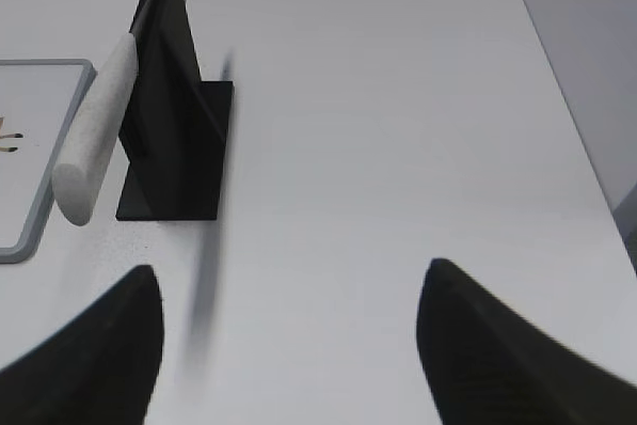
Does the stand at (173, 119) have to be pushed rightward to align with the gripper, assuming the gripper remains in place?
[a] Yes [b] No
[a] Yes
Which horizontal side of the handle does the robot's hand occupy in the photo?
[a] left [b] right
[b] right
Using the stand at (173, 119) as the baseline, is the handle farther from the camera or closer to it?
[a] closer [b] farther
[a] closer
